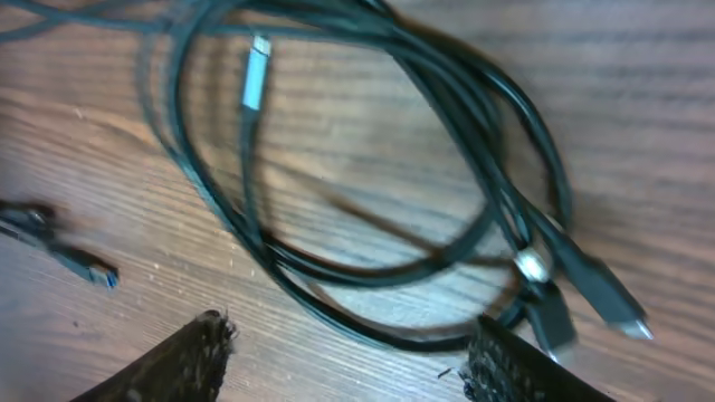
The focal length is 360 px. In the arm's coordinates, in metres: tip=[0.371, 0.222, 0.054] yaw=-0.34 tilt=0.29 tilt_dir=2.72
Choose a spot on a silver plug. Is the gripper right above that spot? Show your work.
Silver plug: at (255, 73)
Spot straight below the gripper: (396, 230)
Error right in the image ≈ -0.057 m
Error up in the image ≈ 0.060 m
Image right, in the arm's axes = (cos(yaw), sin(yaw)) = (cos(-0.34), sin(-0.34)) = (0.943, -0.333)
Image up, in the arm's axes = (-sin(yaw), cos(yaw)) = (0.333, 0.943)
Move = error right × image right + error up × image up = -0.057 × (0.943, -0.333) + 0.060 × (0.333, 0.943) = (-0.034, 0.076) m
Target = tip + move = (0.371, 0.222) + (-0.034, 0.076) = (0.337, 0.298) m
Distance to move = √((-0.034)² + 0.076²) = 0.083 m
Lined up (within 0.02 m)? 0.083 ≥ 0.02, so no
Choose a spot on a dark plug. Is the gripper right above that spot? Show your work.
Dark plug: at (609, 293)
Spot straight below the gripper: (396, 230)
Error right in the image ≈ 0.069 m
Error up in the image ≈ 0.003 m
Image right, in the arm's axes = (cos(yaw), sin(yaw)) = (cos(-0.34), sin(-0.34)) = (0.943, -0.333)
Image up, in the arm's axes = (-sin(yaw), cos(yaw)) = (0.333, 0.943)
Move = error right × image right + error up × image up = 0.069 × (0.943, -0.333) + 0.003 × (0.333, 0.943) = (0.066, -0.020) m
Target = tip + move = (0.371, 0.222) + (0.066, -0.020) = (0.437, 0.202) m
Distance to move = √(0.066² + (-0.020)²) = 0.069 m
Lined up (within 0.02 m)? 0.069 ≥ 0.02, so no
